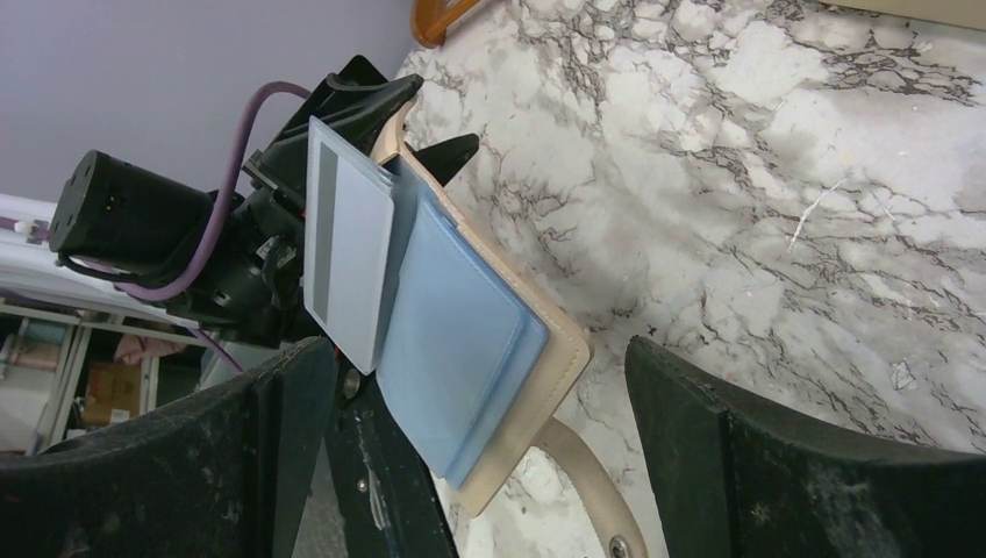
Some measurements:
Holding the gripper still, which way must the tan leather at (614, 523) be shifted, left or right as the camera sees it, to end up at the gripper?
Left.
If the gripper and the tan leather at (614, 523) were listed in the camera's left-to-right order, would the tan leather at (614, 523) come first?
No.
